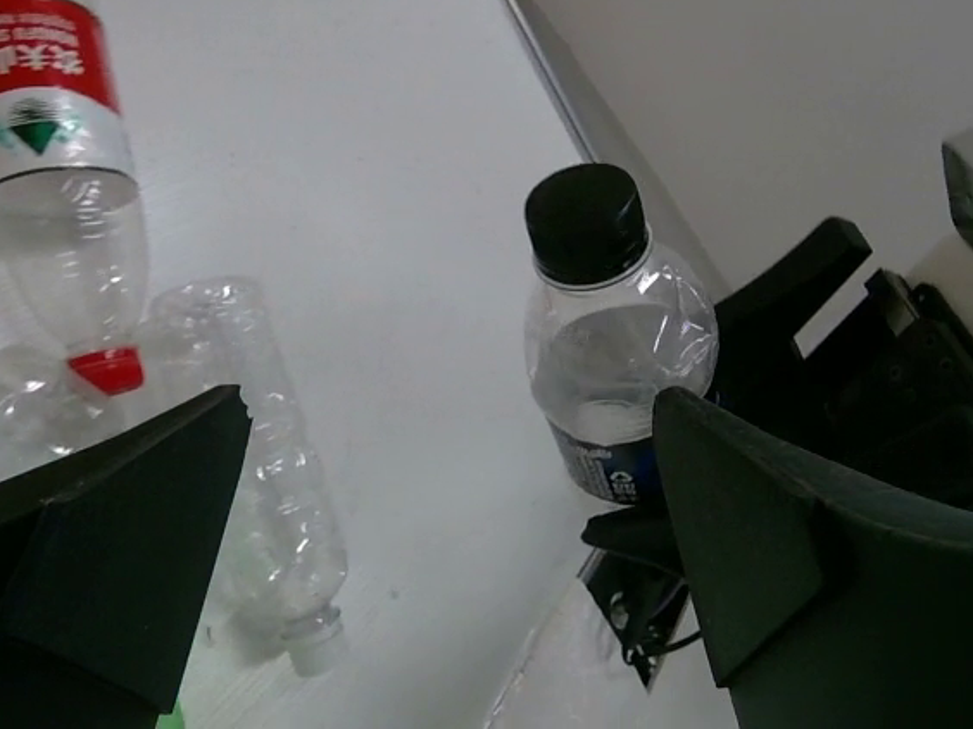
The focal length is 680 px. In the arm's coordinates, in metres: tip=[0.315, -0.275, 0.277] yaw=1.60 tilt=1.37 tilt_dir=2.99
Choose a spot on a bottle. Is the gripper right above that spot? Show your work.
Bottle: pixel (620, 314)
Going straight down, the gripper lands at: (108, 519)
Gap right in the image ≈ 0.045 m
Gap up in the image ≈ 0.029 m
Image right, in the arm's axes = (cos(yaw), sin(yaw)) = (cos(1.60), sin(1.60)) = (-0.029, 1.000)
Image up, in the arm's axes = (-sin(yaw), cos(yaw)) = (-1.000, -0.029)
Move = gap right × image right + gap up × image up = 0.045 × (-0.029, 1.000) + 0.029 × (-1.000, -0.029) = (-0.030, 0.044) m
Goal = tip + move = (0.315, -0.275) + (-0.030, 0.044) = (0.285, -0.231) m
Distance to move = √((-0.030)² + 0.044²) = 0.053 m
Lined up (within 0.02 m)? 0.053 ≥ 0.02, so no
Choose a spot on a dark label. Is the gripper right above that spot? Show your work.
Dark label: pixel (613, 471)
Going straight down, the gripper lands at: (108, 519)
Gap right in the image ≈ 0.076 m
Gap up in the image ≈ -0.004 m
Image right, in the arm's axes = (cos(yaw), sin(yaw)) = (cos(1.60), sin(1.60)) = (-0.029, 1.000)
Image up, in the arm's axes = (-sin(yaw), cos(yaw)) = (-1.000, -0.029)
Move = gap right × image right + gap up × image up = 0.076 × (-0.029, 1.000) + (-0.004) × (-1.000, -0.029) = (0.002, 0.076) m
Goal = tip + move = (0.315, -0.275) + (0.002, 0.076) = (0.317, -0.199) m
Distance to move = √(0.002² + 0.076²) = 0.076 m
Lined up (within 0.02 m)? 0.076 ≥ 0.02, so no
